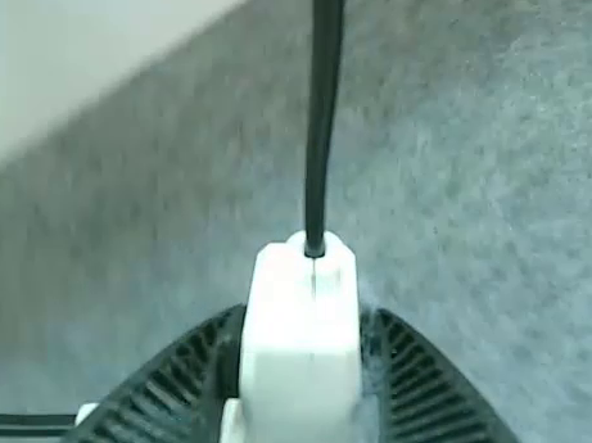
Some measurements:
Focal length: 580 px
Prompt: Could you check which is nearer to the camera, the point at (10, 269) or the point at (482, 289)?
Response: The point at (482, 289)

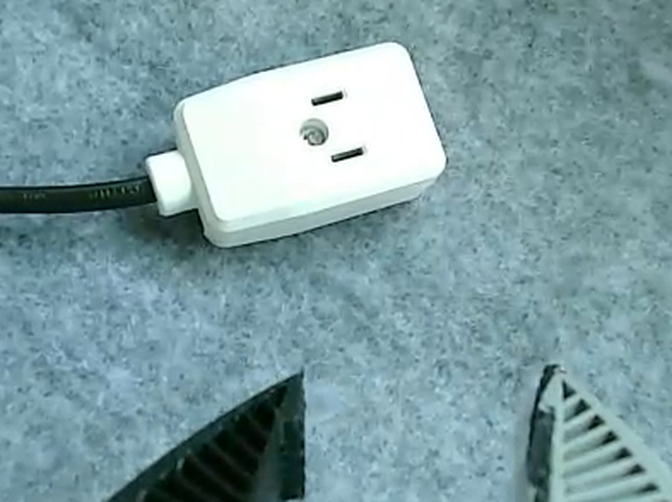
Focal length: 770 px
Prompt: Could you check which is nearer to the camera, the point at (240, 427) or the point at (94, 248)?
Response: The point at (240, 427)

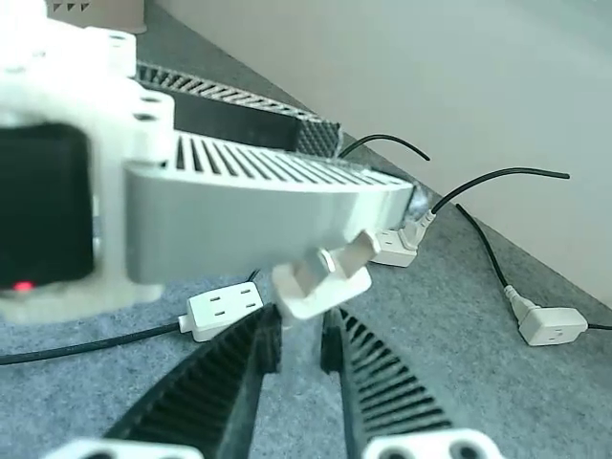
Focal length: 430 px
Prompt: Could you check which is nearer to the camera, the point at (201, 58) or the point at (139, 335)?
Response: The point at (139, 335)

